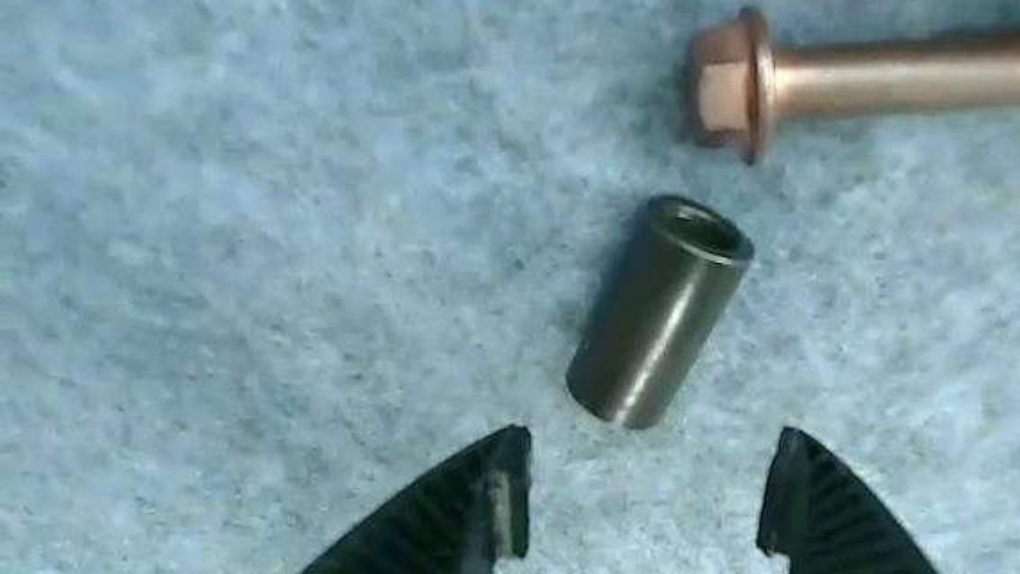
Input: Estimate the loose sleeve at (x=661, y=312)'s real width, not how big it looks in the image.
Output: about 0.019 m
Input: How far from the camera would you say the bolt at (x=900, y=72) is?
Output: about 0.106 m
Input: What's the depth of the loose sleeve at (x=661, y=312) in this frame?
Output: about 0.126 m
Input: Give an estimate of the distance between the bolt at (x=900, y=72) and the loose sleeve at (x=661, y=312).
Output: about 0.048 m
